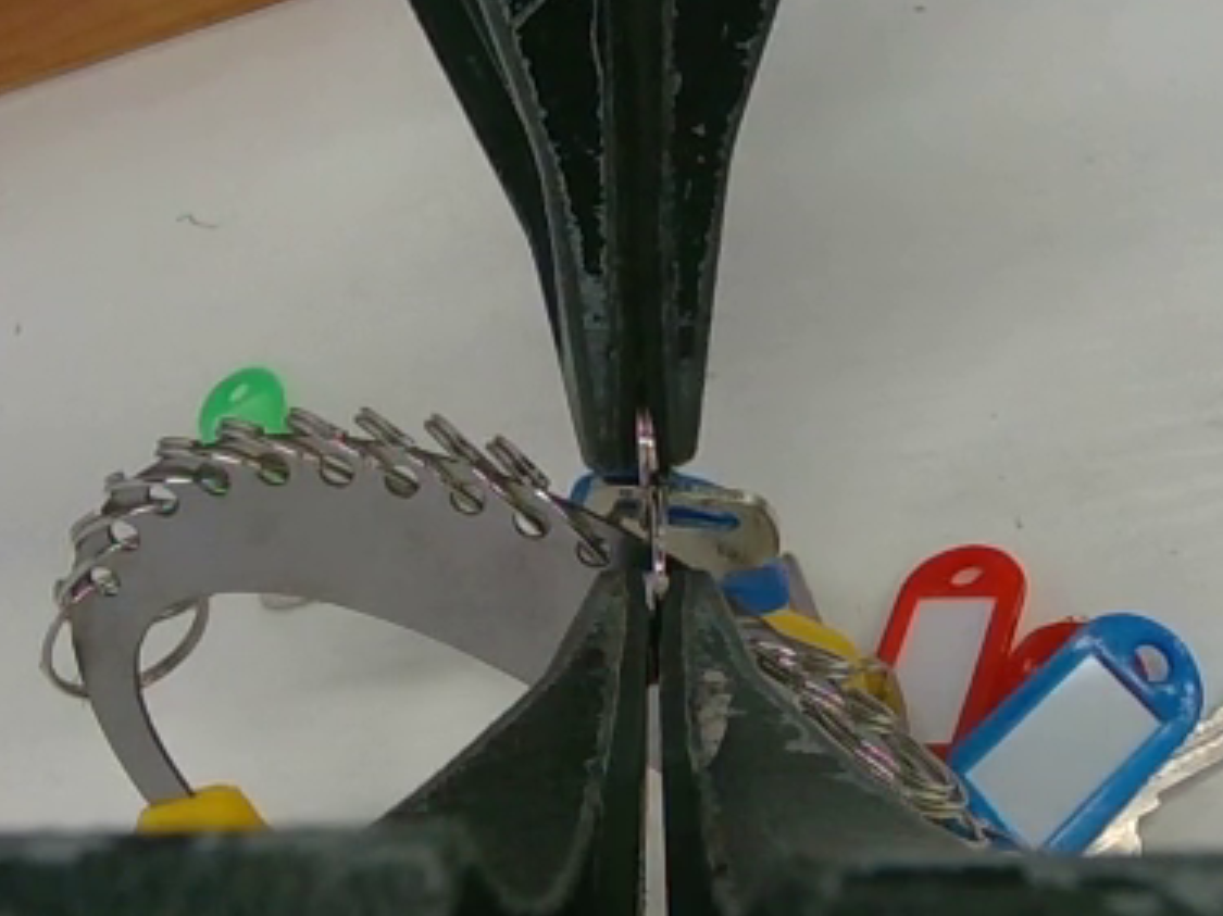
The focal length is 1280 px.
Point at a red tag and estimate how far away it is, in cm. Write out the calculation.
Pixel: (953, 627)
Opposite edges: (888, 620), (1004, 664)
Apparent size = √((1004 - 888)² + (664 - 620)²) = 124 px
Real size ≈ 2.1 cm
Depth = focal length × real size / apparent size = 1280 × 2.1 / 124 = 21.7 cm
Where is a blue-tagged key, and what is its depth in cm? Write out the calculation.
Pixel: (1103, 712)
Opposite edges: (1032, 678), (1141, 786)
Apparent size = √((1141 - 1032)² + (786 - 678)²) = 153 px
Real size ≈ 2.1 cm
Depth = focal length × real size / apparent size = 1280 × 2.1 / 153 = 17.6 cm
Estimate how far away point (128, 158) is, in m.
0.377
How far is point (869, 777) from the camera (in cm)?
8.9
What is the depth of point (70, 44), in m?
0.405
